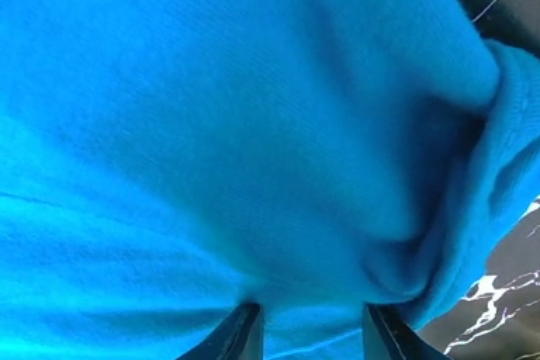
[INFO] the teal-blue soft cloth t-shirt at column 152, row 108 sideways correction (m): left: 0.027
